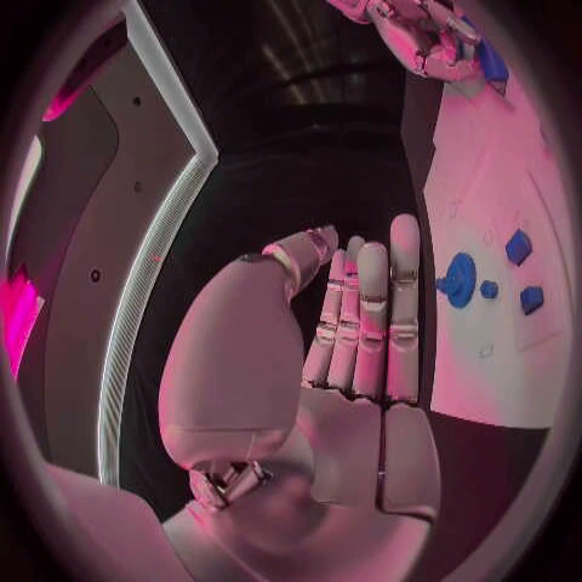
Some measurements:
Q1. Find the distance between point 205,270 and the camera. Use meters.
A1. 0.895 meters.

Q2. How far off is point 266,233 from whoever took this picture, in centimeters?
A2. 80.4 centimeters.

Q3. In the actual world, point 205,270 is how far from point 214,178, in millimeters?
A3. 840 millimeters.

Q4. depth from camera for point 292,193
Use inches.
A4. 32.7 inches.

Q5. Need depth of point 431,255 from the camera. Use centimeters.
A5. 25.7 centimeters.

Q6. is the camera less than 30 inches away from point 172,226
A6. No.

